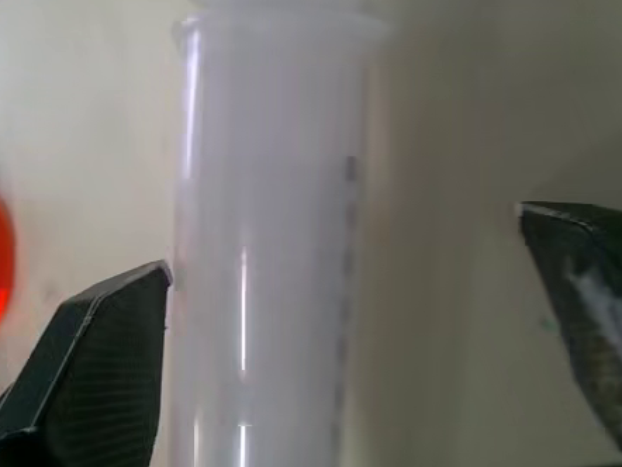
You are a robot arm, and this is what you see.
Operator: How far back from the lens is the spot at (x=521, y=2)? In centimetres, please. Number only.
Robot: 10.0
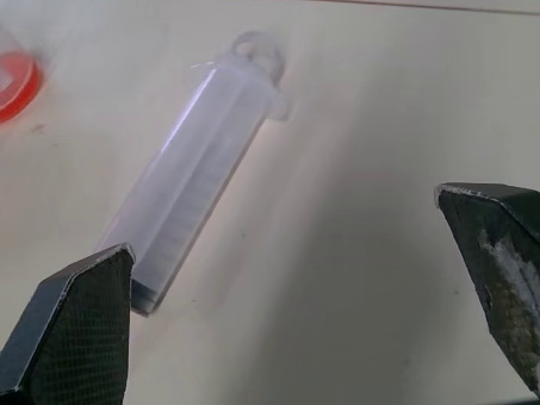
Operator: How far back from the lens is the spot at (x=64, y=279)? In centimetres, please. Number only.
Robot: 7.5
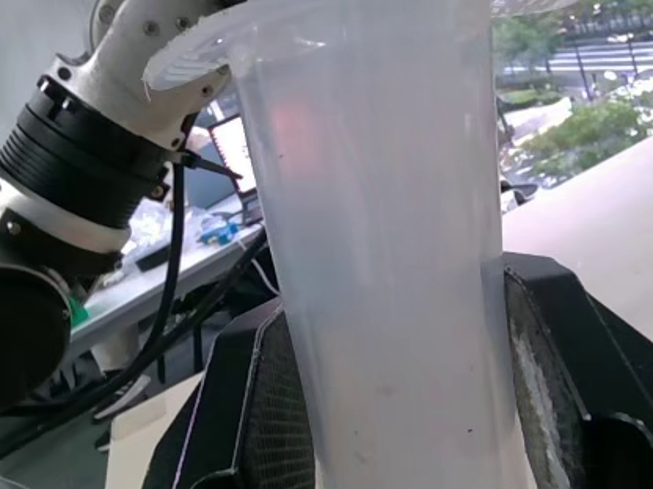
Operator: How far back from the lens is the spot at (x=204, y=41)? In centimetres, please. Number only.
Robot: 7.8
